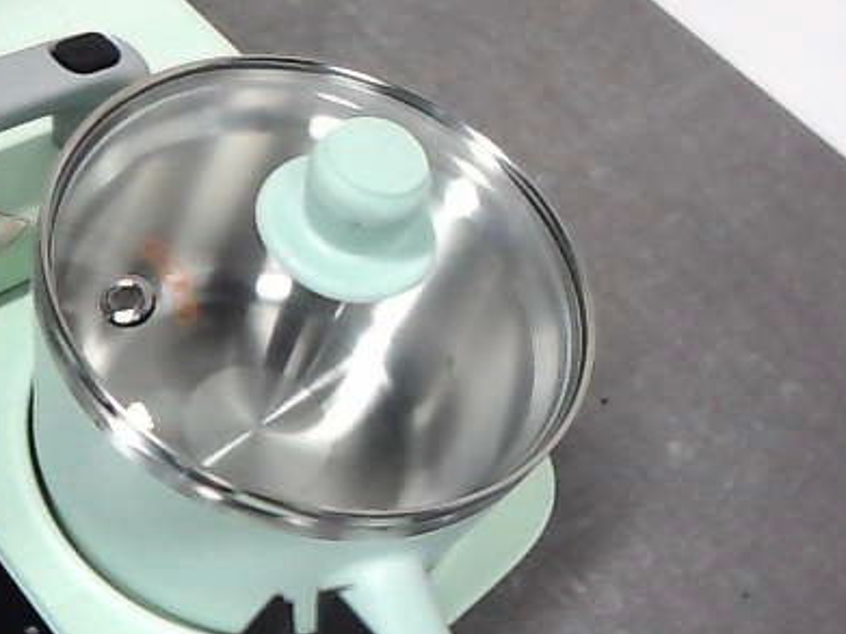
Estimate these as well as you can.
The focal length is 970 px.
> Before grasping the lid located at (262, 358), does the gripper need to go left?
Yes
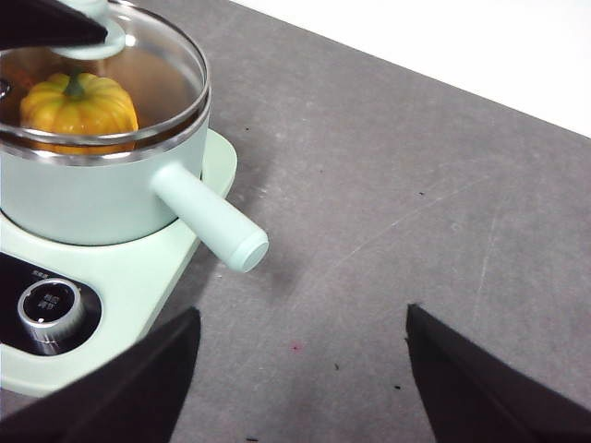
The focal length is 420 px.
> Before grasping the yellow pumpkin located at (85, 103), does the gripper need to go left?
Yes
